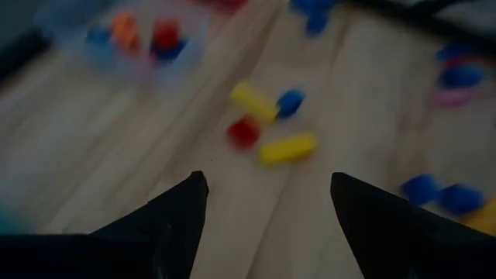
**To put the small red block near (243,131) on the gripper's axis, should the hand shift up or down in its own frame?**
down

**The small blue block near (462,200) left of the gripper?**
no

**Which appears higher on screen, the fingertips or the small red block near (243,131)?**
the small red block near (243,131)

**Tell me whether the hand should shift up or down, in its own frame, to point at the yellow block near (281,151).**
down

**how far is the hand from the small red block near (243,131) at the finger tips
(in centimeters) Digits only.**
21.2

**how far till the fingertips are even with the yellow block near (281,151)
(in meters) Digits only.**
0.201

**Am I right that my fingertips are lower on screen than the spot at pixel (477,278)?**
no

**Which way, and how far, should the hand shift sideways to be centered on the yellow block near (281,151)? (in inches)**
right: 1.2

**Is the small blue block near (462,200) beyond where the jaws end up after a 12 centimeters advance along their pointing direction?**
yes

